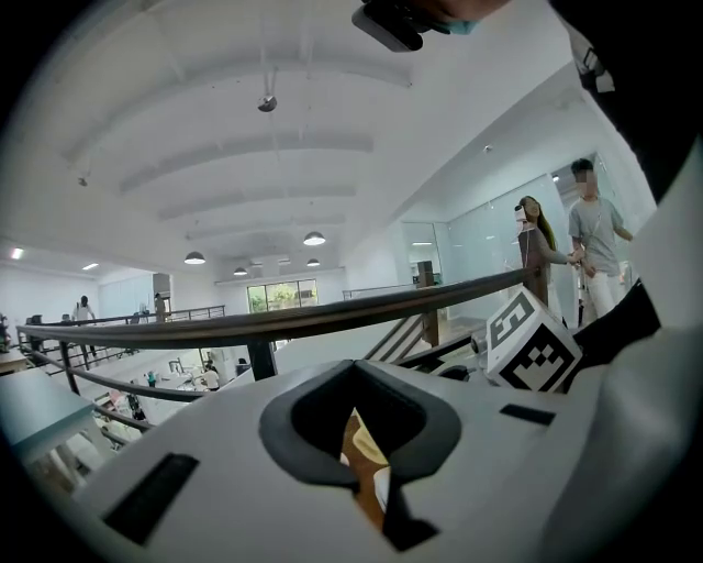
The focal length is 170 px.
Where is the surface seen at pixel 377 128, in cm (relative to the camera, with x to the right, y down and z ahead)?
(44.8, -265.3, 226.0)

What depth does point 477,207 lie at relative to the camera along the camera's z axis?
9.043 ft

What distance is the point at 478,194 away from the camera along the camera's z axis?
260.8 centimetres

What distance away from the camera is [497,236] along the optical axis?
8.173 ft

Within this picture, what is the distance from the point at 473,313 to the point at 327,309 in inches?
161.11

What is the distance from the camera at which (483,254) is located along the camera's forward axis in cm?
284.2

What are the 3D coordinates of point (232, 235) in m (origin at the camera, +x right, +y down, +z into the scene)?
(-3.768, -1.413, 4.489)

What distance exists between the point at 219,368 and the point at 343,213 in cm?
778.7

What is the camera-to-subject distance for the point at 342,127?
2188mm

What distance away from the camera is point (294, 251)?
623.6cm

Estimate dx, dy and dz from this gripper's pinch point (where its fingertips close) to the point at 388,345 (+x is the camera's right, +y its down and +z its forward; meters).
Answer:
(0.464, 0.788, 1.911)

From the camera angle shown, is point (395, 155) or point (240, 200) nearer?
point (395, 155)

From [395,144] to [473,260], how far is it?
276.6 centimetres

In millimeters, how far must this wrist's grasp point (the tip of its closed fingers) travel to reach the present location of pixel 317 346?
1949

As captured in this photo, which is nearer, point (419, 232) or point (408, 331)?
point (408, 331)

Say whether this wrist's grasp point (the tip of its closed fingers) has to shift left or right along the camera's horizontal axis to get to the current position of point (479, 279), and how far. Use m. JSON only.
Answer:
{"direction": "right", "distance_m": 0.509}

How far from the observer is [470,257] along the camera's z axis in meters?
3.169

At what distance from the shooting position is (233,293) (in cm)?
566.3

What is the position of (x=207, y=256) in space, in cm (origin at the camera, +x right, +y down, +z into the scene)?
(-526.3, -86.6, 488.3)

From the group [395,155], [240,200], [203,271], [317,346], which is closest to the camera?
[317,346]

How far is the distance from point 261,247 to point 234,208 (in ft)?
7.656

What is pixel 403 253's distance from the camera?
10.940 ft

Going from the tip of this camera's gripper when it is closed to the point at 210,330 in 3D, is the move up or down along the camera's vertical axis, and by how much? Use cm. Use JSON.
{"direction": "down", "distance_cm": 7.7}

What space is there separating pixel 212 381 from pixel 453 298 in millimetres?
6753

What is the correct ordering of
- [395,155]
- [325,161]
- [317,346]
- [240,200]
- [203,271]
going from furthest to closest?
[203,271] → [240,200] → [325,161] → [395,155] → [317,346]

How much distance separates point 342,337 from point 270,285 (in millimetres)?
5140

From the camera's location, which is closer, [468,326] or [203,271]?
[468,326]
